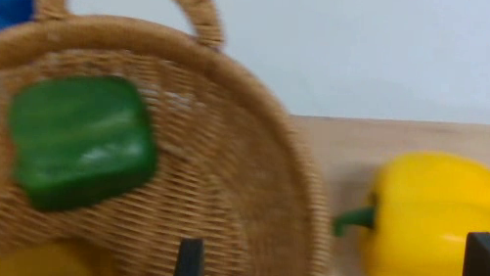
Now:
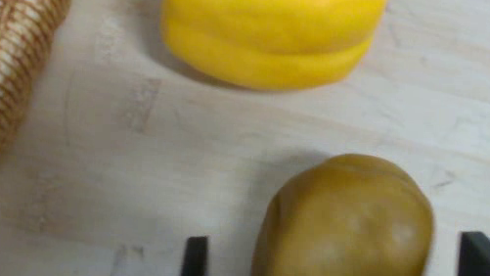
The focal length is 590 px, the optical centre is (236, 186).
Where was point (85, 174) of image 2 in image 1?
out of view
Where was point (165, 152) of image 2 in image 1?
out of view
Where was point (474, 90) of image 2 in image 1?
out of view
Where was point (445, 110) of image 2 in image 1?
out of view
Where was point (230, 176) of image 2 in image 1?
out of view
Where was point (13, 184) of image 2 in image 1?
out of view
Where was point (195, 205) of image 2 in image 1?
out of view
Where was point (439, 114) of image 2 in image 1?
out of view
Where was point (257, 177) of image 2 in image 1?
out of view
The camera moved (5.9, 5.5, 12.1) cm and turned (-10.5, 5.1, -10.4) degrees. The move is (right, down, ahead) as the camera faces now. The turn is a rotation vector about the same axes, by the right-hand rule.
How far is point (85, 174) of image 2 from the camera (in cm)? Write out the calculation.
Match in image 1: out of view, so can't triangulate
Depth ~ 22.9 cm
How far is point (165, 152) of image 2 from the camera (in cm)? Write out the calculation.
Match in image 1: out of view, so can't triangulate
Depth ~ 23.3 cm
